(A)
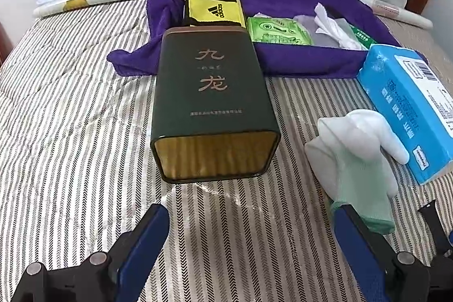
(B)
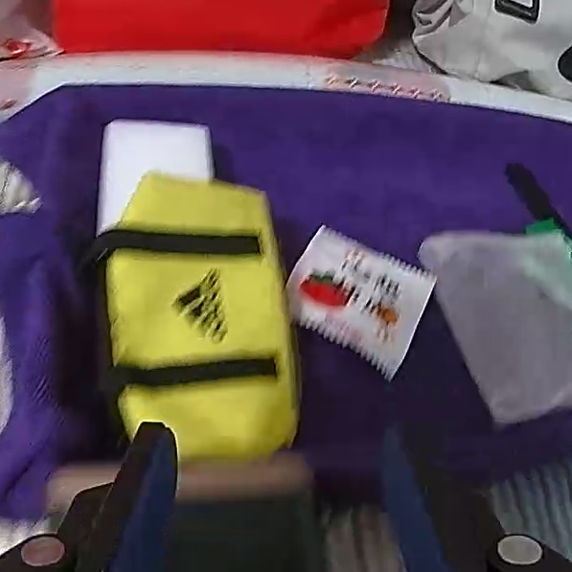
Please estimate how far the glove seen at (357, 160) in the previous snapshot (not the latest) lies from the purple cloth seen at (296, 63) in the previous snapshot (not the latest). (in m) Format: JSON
{"result_m": 0.125}
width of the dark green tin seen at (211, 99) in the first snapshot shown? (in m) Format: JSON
{"result_m": 0.076}
